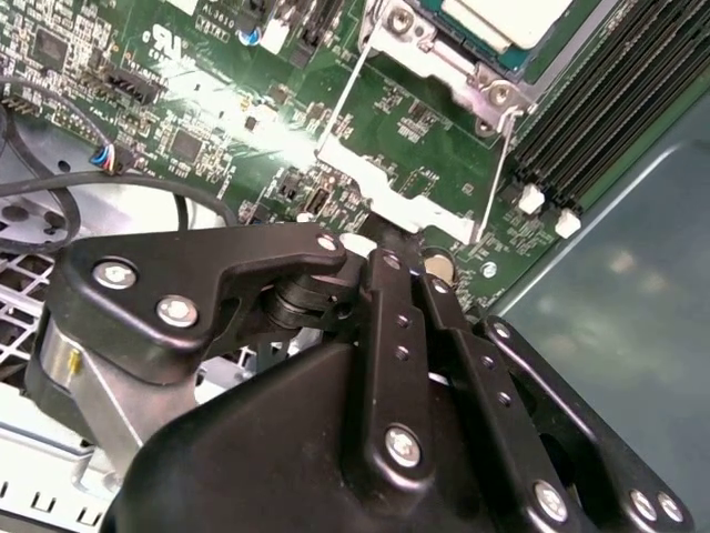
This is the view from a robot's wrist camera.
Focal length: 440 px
**Estimate how far from the lens the spot at 173,184 is.
A) 0.397 meters
B) 0.186 meters**
B

**quick check: the spot at 620,390 or the spot at 61,503 closer to cam?
A) the spot at 61,503
B) the spot at 620,390**
A

**What's the z-distance of the spot at 631,271 from the camera?
A) 0.254 meters
B) 0.170 meters
C) 0.380 meters**
B

**please estimate depth for the spot at 389,277
A) 0.079 meters
B) 0.114 meters**
B

**Along the optical axis, what's the offset from the spot at 388,260 to the spot at 615,330?
A) 0.007 meters
B) 0.067 meters
C) 0.015 meters
D) 0.032 meters**
B

**Judging from the image, how far is the spot at 615,330 from the spot at 631,271?
A) 0.035 meters
B) 0.018 meters**
A

**Checking: how far is the spot at 173,184 from the spot at 61,503?
A) 0.141 meters
B) 0.250 meters**
A

